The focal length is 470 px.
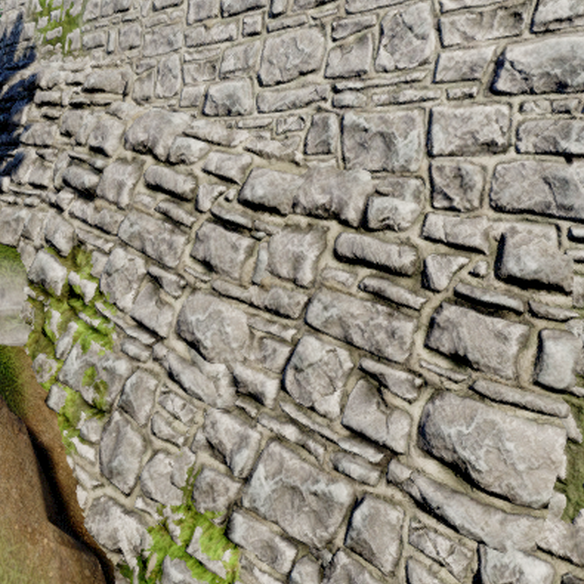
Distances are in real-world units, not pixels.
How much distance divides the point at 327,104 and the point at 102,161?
313 centimetres

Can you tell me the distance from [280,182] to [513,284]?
232 cm

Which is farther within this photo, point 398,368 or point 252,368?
point 252,368

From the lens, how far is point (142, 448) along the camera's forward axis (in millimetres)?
5066

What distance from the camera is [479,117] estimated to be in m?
3.43

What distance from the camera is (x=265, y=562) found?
4.15 meters

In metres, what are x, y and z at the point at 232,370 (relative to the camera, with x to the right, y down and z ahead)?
(-0.54, 0.72, 4.64)

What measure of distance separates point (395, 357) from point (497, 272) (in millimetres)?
992

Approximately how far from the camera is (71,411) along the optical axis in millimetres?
5767

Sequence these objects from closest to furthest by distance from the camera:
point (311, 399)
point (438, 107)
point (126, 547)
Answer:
point (438, 107), point (311, 399), point (126, 547)

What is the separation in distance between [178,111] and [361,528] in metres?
5.04

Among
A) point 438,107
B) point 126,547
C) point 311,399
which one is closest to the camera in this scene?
point 438,107

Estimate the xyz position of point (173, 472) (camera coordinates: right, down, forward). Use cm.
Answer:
(-111, 169, 483)

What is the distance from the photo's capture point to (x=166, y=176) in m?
5.26

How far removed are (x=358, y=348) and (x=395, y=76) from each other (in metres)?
2.35

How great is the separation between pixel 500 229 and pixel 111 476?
4440 millimetres

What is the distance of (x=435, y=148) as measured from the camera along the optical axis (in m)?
3.68

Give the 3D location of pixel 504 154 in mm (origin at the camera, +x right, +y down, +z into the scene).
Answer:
(1587, -1028, 3323)

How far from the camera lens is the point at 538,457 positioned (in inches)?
125

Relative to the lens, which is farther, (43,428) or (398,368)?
(43,428)

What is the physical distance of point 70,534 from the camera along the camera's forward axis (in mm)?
4687

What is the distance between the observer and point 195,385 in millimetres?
4755

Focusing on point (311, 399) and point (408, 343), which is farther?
point (311, 399)
